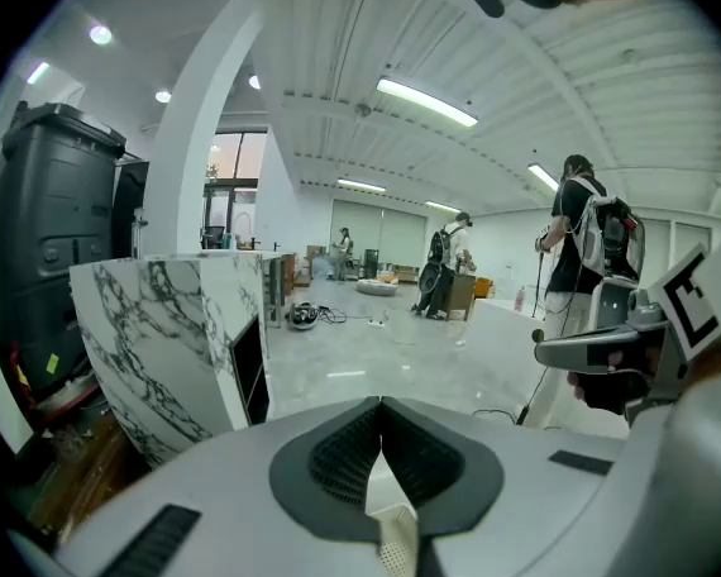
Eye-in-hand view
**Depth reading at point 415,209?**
6.09 m

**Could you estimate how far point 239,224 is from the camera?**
5.51 m

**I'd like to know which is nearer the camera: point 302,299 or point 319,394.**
Point 319,394

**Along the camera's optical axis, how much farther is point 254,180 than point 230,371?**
4.94 m

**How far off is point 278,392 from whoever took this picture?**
1.02 m

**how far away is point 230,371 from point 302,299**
2.93 m

